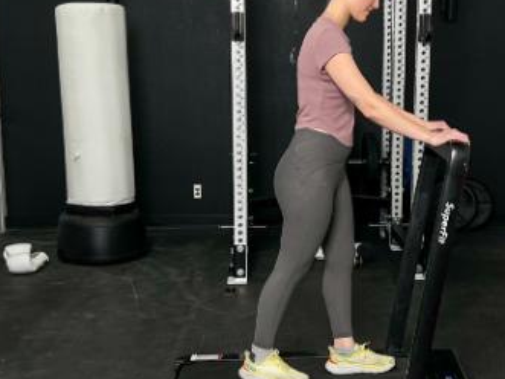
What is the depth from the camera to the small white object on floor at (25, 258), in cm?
447.7
